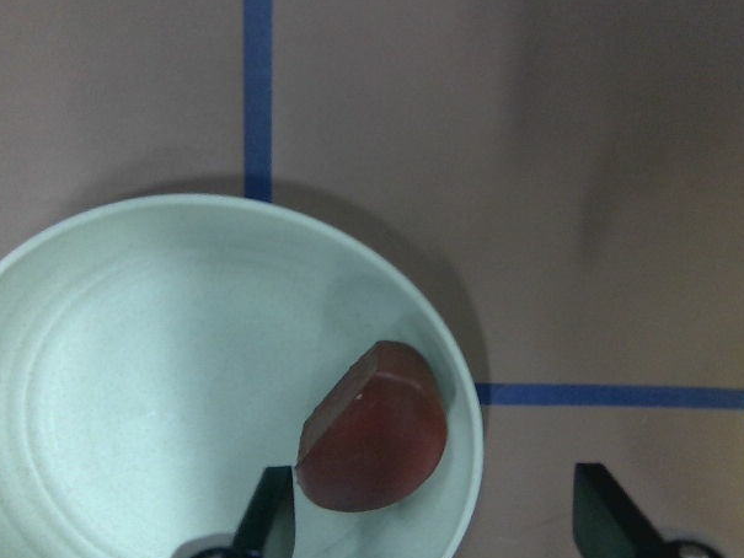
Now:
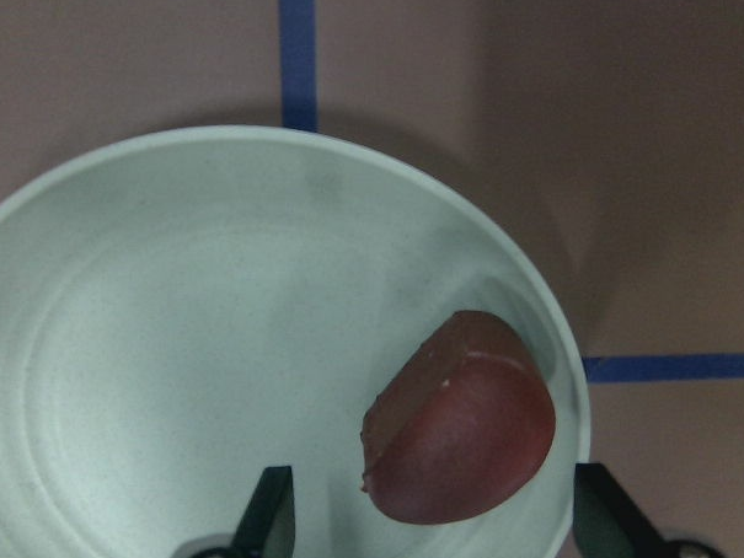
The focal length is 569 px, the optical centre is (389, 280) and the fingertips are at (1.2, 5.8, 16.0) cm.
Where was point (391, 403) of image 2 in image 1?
[322, 413]
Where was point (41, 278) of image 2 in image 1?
[47, 300]
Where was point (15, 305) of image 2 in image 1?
[25, 321]
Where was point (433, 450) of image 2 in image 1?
[349, 450]
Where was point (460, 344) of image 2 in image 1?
[373, 366]
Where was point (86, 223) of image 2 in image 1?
[86, 260]
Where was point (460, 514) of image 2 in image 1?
[372, 504]
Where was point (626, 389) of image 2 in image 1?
[523, 411]
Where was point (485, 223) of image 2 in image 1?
[394, 273]
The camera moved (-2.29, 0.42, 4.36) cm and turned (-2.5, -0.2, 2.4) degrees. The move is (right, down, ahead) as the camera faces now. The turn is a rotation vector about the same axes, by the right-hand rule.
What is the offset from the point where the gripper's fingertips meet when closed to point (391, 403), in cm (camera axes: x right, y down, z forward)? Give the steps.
Match in image 1: (322, 413)
Lens distortion: small
Without the rotation = (322, 413) rotated by (2.5, 0.2, -2.4) degrees = (330, 390)
Disparity in x = 330 - 391 = -61 px
Pixels from centre = 330 - 389 = -59 px
Depth = (focal length × move right - pixels from centre × move ahead) / disparity = (569 × (-2.29) - (-59) × 4.36) / (-61) = (-1303.01 - (-257.24)) / (-61) = -1045.77 / (-61) = 17.1 cm
Right of the camera = (x - centre x) × depth / focal length = (391 - 389) × 17.1 / 569 = 0.1 cm
Down from the camera = (y - centre y) × depth / focal length = (403 - 280) × 17.1 / 569 = 3.7 cm
From the fingertips = (right, down, depth) - fingertips = (0.1, 3.7, 17.1) - (1.2, 5.8, 16.0) = (-1.1, -2.1, 1.1) cm
Would the fingertips close on that exact spot? no
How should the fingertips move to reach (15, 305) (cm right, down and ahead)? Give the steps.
Match in image 1: (25, 321)
Lens distortion: small, but the shift is too small to rely on once the turn is undone
Depth by eye ≈ 16.1 cm
Right of the camera = (x - centre x) × depth / focal length = (15 - 389) × 16.1 / 569 = -10.6 cm
Down from the camera = (y - centre y) × depth / focal length = (305 - 280) × 16.1 / 569 = 0.7 cm
From the fingertips = (right, down, depth) - fingertips = (-10.6, 0.7, 16.1) - (1.2, 5.8, 16.0) = (-11.8, -5.1, 0.1) cm
Would the fingertips close on that exact spot? no
